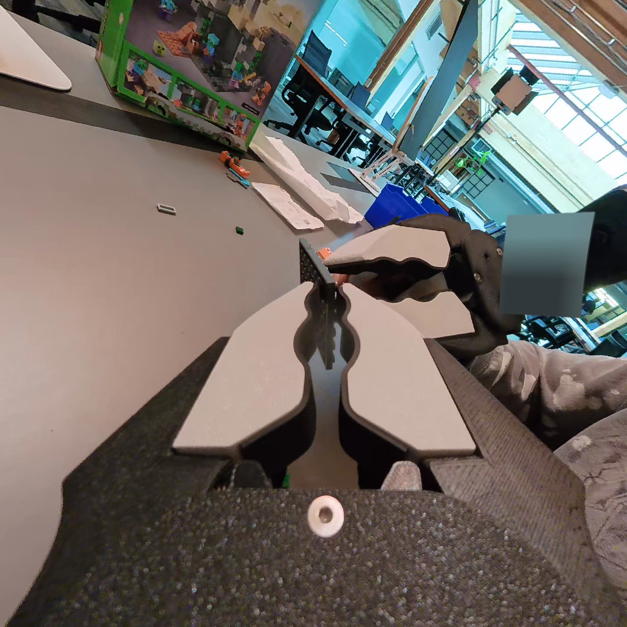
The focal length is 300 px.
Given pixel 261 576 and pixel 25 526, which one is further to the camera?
pixel 25 526

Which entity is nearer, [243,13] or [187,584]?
[187,584]

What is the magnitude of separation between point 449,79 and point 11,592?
139.8cm

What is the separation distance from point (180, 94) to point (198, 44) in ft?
0.20

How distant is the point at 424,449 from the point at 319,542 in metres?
0.03

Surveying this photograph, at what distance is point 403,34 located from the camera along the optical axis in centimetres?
431.4

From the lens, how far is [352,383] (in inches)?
3.08

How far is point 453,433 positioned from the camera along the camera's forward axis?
0.07 meters

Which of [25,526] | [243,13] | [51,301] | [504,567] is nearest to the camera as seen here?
[504,567]

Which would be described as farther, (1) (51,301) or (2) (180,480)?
(1) (51,301)

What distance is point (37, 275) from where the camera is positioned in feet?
0.61

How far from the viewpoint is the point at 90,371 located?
0.17 metres

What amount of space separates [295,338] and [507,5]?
7.19 metres

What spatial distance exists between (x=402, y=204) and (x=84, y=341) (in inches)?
27.83

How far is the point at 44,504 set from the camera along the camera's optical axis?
0.13 meters

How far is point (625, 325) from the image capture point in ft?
14.78

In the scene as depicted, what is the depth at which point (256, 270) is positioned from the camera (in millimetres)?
320

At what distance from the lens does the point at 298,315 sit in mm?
105

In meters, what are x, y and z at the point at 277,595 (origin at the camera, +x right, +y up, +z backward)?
(-0.005, -0.038, -0.042)

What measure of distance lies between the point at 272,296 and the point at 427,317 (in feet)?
0.59

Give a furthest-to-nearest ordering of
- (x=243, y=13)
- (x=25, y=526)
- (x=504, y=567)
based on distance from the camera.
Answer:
(x=243, y=13) → (x=25, y=526) → (x=504, y=567)

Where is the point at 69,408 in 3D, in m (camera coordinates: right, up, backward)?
(-0.116, -0.046, -0.155)

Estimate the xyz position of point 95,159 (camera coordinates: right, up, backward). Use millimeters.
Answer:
(-192, 138, -280)
